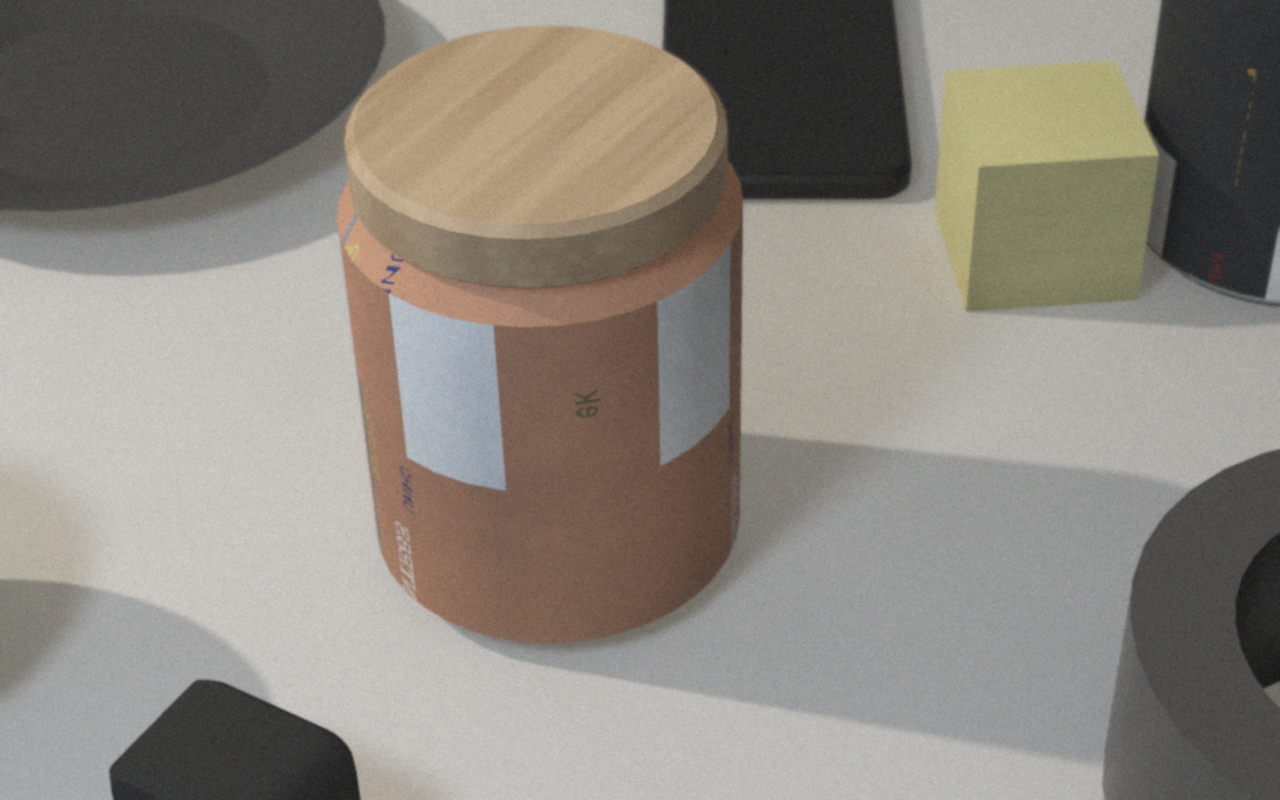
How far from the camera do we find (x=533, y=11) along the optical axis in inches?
27.63

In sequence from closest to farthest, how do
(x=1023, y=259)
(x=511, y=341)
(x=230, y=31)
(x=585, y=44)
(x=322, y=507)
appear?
(x=511, y=341) < (x=585, y=44) < (x=322, y=507) < (x=1023, y=259) < (x=230, y=31)

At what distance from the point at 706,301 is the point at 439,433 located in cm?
5.9

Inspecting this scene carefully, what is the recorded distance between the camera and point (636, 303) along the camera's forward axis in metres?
0.437

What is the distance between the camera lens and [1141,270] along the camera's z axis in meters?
0.578

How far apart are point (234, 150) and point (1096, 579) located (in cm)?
26.5

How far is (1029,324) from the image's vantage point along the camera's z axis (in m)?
0.578

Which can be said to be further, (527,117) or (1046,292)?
(1046,292)

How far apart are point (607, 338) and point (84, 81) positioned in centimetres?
28.9

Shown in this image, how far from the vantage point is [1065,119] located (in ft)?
1.868

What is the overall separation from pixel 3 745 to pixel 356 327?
4.50 inches

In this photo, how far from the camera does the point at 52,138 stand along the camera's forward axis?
0.645 meters

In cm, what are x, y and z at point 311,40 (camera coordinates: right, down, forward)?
(-9.6, -10.5, 67.0)

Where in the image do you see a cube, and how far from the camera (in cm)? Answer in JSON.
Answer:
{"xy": [1044, 185], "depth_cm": 55.9}

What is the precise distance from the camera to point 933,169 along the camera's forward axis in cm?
63.2

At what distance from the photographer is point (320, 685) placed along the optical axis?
19.19 inches

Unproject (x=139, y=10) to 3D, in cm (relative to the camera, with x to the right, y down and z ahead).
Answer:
(-15.2, -11.8, 69.8)

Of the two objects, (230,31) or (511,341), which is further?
(230,31)
